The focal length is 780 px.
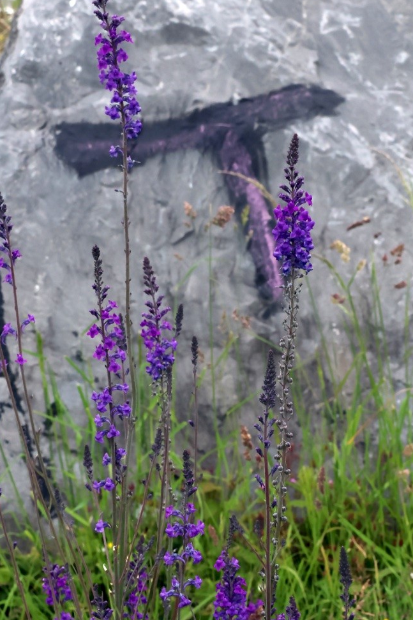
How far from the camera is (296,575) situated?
2247mm

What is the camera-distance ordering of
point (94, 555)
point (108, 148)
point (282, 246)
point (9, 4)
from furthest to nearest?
1. point (9, 4)
2. point (108, 148)
3. point (94, 555)
4. point (282, 246)

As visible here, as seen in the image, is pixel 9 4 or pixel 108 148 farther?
pixel 9 4

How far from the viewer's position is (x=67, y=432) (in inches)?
109

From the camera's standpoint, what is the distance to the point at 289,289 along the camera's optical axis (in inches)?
50.4

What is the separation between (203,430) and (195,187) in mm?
926

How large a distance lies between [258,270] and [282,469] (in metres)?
1.69

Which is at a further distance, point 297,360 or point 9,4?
point 9,4

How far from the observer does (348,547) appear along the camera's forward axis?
2484 mm

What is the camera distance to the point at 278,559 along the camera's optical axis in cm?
241

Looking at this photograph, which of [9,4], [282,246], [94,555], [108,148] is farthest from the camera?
[9,4]

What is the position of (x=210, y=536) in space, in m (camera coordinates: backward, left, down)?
(-2.39, -0.01, 0.70)

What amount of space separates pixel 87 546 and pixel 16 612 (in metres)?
0.29

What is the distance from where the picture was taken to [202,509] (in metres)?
2.59

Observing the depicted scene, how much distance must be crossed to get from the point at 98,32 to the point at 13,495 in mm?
1853

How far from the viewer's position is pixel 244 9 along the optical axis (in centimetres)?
326

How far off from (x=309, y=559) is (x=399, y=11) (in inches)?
92.0

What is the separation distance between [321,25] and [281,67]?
302 millimetres

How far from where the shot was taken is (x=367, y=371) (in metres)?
2.77

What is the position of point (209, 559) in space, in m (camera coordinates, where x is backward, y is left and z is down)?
(-2.48, -0.01, 0.80)

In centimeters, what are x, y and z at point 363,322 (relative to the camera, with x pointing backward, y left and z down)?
(-293, -59, 5)

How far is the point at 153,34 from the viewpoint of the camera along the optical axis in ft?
10.4

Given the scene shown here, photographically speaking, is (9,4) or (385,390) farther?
(9,4)
